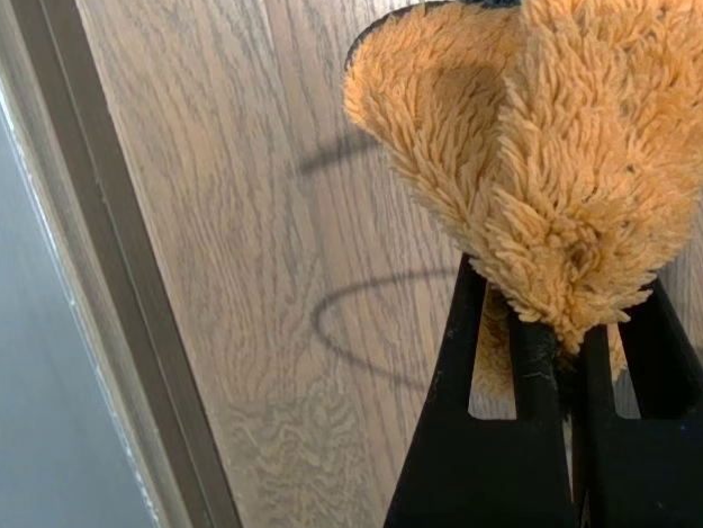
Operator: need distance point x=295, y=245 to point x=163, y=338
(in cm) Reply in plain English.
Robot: ~11.5 centimeters
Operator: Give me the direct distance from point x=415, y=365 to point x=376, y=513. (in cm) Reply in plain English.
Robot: About 15.3 centimeters, straight-line.
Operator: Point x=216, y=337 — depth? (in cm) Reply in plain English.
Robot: Approximately 56.7 centimeters.
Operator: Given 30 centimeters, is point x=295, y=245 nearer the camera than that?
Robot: No.
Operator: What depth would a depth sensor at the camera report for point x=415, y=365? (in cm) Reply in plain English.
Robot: It's roughly 55.3 centimeters from the lens.
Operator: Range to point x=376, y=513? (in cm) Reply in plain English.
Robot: Estimated at 62.4 centimeters.
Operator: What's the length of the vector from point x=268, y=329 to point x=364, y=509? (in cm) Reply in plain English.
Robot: ~18.4 centimeters
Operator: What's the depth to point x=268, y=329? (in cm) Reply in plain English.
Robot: 55.7 centimeters from the camera.
